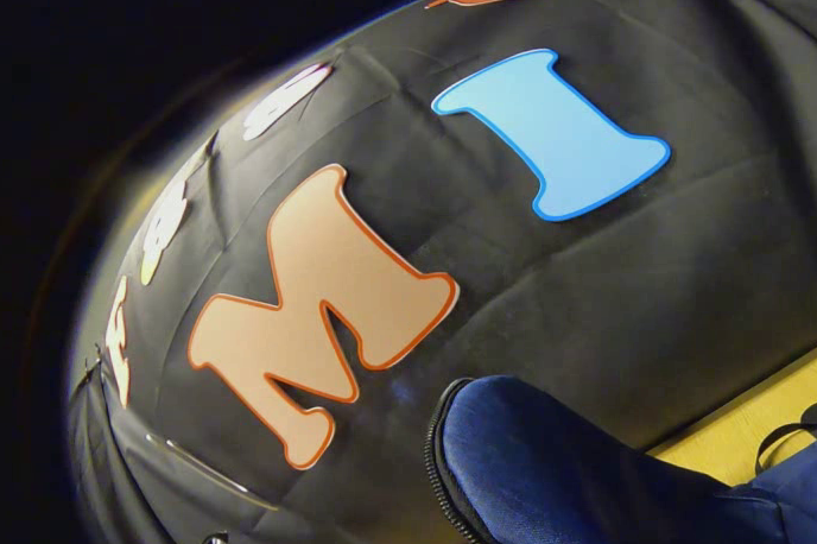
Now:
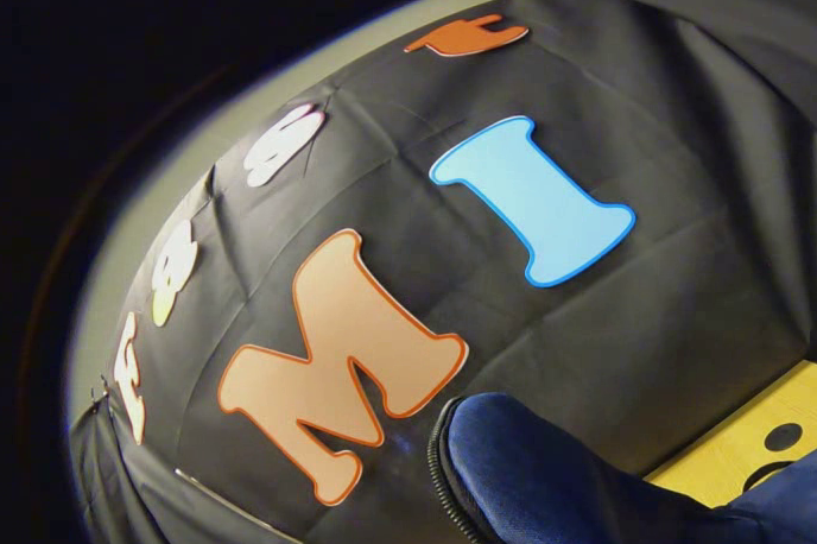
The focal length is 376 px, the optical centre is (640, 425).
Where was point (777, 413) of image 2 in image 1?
[810, 384]
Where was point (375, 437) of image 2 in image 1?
[349, 392]
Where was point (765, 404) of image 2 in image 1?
[798, 374]
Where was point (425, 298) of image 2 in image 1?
[413, 233]
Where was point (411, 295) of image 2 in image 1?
[397, 230]
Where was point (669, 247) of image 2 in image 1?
[707, 187]
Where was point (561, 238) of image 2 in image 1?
[579, 168]
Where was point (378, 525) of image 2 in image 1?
[355, 489]
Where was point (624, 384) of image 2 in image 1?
[641, 339]
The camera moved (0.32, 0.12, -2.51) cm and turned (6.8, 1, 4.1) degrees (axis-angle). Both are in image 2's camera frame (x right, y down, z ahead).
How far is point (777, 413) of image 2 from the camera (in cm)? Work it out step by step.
Match in image 1: (810, 384)
Lens distortion: too large to triangulate
Depth by eye ≈ 17.3 cm
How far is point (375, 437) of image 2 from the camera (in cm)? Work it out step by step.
Match in image 1: (349, 392)
Lens distortion: too large to triangulate
Depth by eye ≈ 13.8 cm
